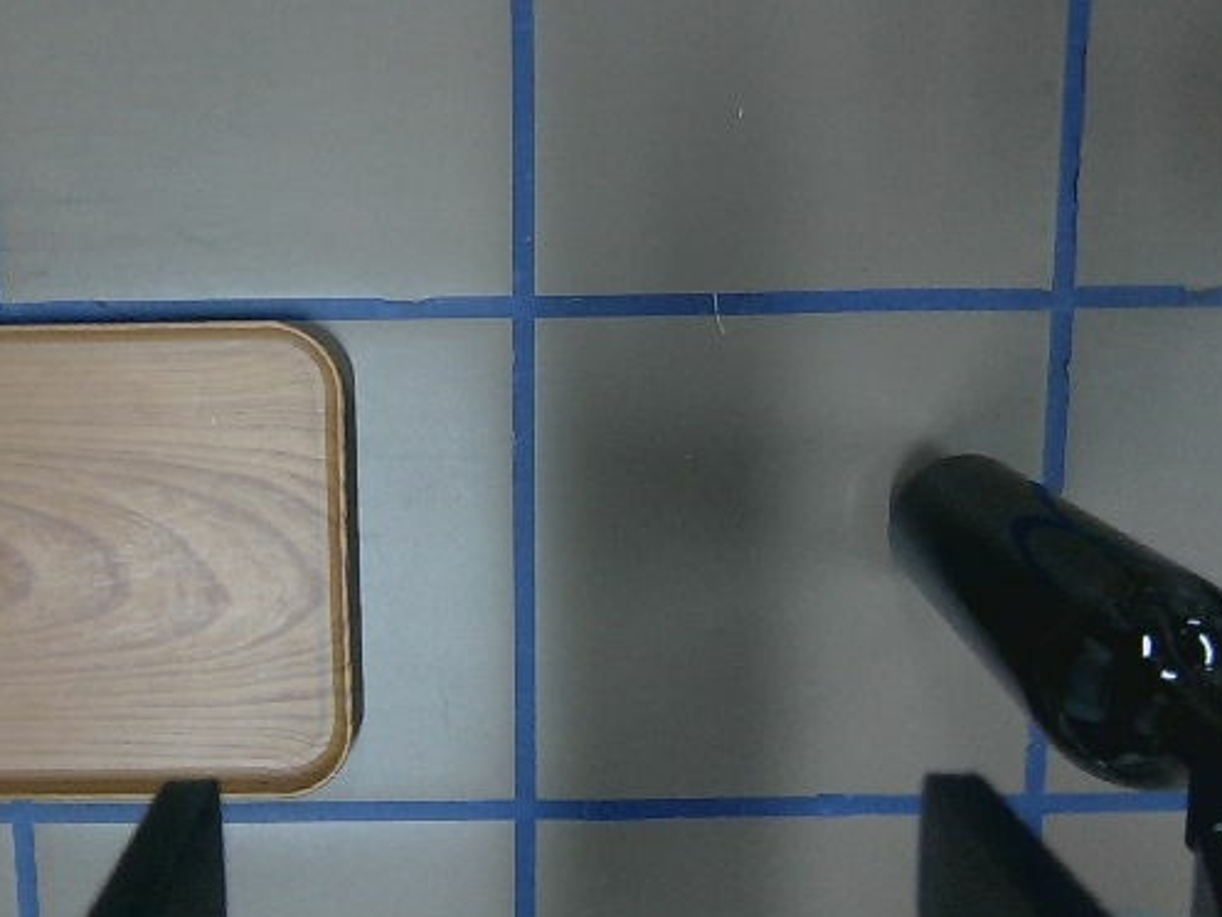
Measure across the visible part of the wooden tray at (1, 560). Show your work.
Real span ≈ 22.5 cm
Edge pixels: (16, 329), (21, 795)
Span in pixels = sqrt((21 - 16)^2 + (795 - 329)^2) = 466 px
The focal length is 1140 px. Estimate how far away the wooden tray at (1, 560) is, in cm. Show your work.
Distance from the camera = focal length * real span / span in pixels = 1140 * 22.5 / 466 = 55.0 cm
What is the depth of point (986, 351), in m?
0.519
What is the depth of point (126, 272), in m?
0.518
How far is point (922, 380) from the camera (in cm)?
52.1
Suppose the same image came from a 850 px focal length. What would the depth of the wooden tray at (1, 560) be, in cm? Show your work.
Distance from the camera = focal length * real span / span in pixels = 850 * 22.5 / 466 = 41.0 cm
